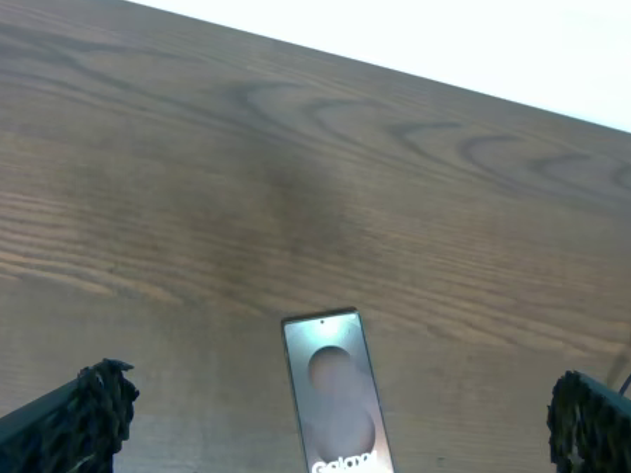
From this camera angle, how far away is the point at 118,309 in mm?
411

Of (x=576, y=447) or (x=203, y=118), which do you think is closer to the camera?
(x=576, y=447)

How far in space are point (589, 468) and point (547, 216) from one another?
0.536 meters

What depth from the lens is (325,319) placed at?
0.436 meters

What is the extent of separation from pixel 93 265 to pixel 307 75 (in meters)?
0.328

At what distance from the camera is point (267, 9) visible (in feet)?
1.769

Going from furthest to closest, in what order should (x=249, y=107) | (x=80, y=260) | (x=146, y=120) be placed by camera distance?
(x=249, y=107) → (x=146, y=120) → (x=80, y=260)

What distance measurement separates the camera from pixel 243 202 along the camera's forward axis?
477mm

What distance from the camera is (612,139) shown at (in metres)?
0.644

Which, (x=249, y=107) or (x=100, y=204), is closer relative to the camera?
(x=100, y=204)

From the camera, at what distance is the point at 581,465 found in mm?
86

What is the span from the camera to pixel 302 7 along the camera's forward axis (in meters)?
0.532

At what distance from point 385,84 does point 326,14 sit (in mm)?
113

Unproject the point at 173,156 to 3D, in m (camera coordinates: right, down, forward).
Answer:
(-0.146, -0.083, 0.481)

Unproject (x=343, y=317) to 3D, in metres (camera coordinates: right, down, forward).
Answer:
(0.027, 0.078, 0.439)

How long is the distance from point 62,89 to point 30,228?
0.520ft

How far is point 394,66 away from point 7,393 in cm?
54.0

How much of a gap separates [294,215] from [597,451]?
41.5 cm

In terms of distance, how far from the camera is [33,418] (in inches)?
2.97

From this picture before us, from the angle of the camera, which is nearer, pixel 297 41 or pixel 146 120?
pixel 146 120

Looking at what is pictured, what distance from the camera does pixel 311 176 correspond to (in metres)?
0.507

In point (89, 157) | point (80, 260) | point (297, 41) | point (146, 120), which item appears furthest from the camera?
point (297, 41)

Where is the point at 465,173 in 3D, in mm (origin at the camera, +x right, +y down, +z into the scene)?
(187, -79, 558)
